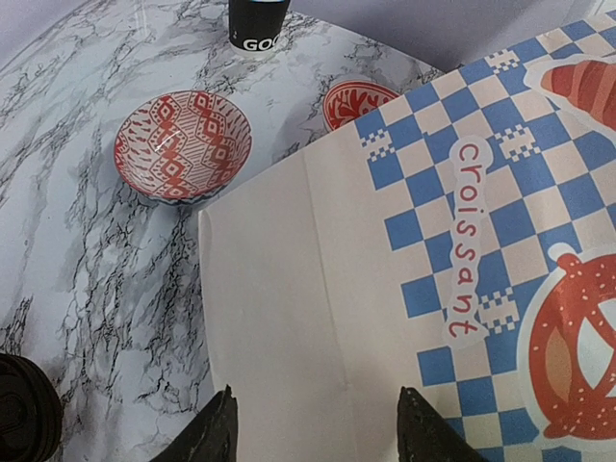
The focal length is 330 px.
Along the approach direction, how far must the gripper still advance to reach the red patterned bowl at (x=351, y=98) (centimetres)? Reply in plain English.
The approach-axis offset between the TCP and the red patterned bowl at (x=351, y=98) is 30.1 cm.
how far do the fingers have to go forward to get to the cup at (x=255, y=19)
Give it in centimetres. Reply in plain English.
Along where the gripper points, the separation between its tips and the cup at (x=255, y=19) is 34.3 cm.
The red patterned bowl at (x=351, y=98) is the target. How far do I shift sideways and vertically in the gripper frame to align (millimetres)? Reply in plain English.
The sideways and vertical offset from the gripper's axis to the red patterned bowl at (x=351, y=98) is 39 mm to the right and 87 mm up.
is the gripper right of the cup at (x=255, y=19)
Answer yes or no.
Yes
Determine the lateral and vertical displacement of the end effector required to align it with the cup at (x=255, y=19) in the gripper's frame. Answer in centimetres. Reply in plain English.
Aligning the claw with the cup at (x=255, y=19) in the tool frame takes 7.2 cm to the left and 18.9 cm up.
